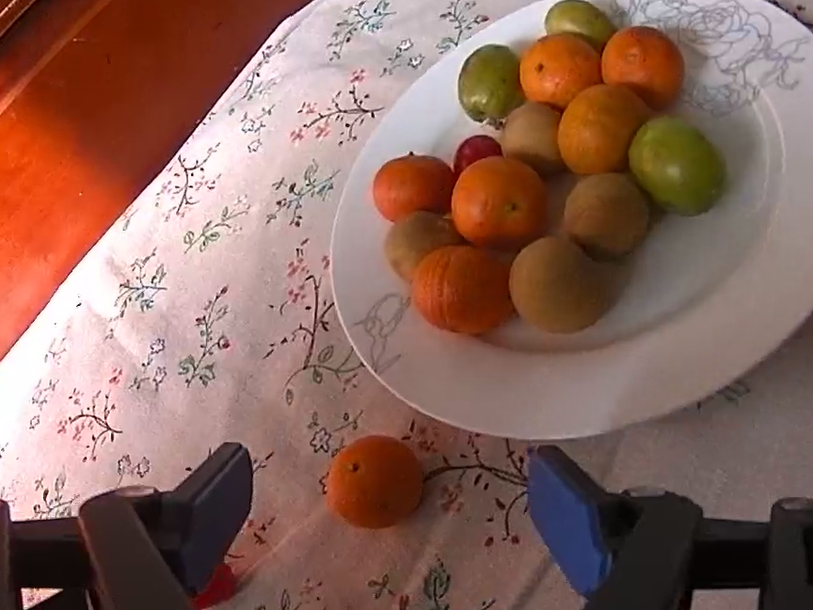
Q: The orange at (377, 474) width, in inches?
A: 1.2 inches
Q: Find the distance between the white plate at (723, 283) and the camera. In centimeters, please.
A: 19.1 centimeters
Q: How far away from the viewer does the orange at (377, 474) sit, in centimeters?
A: 20.7 centimeters
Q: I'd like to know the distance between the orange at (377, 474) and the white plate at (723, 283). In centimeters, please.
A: 11.8 centimeters
